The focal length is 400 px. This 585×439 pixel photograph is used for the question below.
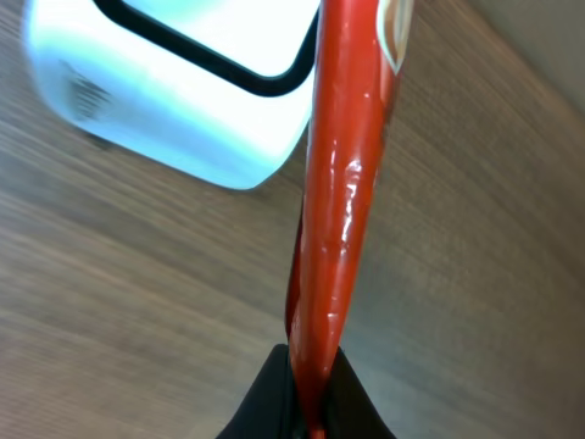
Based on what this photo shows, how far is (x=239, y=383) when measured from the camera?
195 mm

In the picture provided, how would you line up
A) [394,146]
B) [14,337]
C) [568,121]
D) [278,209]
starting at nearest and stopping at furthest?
1. [14,337]
2. [278,209]
3. [394,146]
4. [568,121]

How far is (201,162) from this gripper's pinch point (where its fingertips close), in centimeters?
10.1

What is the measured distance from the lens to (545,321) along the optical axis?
277mm

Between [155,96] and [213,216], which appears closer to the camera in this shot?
[155,96]

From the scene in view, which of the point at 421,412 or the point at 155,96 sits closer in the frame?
the point at 155,96

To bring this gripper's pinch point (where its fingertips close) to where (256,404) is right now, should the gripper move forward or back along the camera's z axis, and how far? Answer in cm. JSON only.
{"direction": "back", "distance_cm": 3.0}

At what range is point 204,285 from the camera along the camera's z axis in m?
0.19

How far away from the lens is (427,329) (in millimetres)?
238

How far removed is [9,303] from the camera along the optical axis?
163 millimetres

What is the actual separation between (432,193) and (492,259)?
6.7 cm

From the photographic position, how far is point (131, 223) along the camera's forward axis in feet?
0.59

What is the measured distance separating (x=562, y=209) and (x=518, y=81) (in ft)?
0.33

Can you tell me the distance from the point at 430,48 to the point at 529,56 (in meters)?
0.09

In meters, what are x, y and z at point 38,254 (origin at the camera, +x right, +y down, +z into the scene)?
(-0.105, 0.014, 0.167)

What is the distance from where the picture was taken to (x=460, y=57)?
0.25m

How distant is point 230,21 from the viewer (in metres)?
0.13

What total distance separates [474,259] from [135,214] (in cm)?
20.6

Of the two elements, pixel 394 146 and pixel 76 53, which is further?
pixel 394 146

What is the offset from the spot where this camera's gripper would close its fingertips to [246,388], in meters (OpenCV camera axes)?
(-0.026, 0.049, 0.102)

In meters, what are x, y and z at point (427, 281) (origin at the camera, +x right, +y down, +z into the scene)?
(0.083, 0.038, 0.239)

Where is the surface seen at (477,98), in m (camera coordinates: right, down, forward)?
(0.124, -0.081, 0.259)

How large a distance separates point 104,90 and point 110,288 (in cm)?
8.7

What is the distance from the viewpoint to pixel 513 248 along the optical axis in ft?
0.88

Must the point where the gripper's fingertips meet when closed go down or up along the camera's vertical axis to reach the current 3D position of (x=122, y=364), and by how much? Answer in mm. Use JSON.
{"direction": "down", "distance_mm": 29}

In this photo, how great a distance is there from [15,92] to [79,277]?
0.265 ft

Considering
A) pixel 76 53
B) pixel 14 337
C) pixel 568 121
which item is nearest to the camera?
pixel 76 53
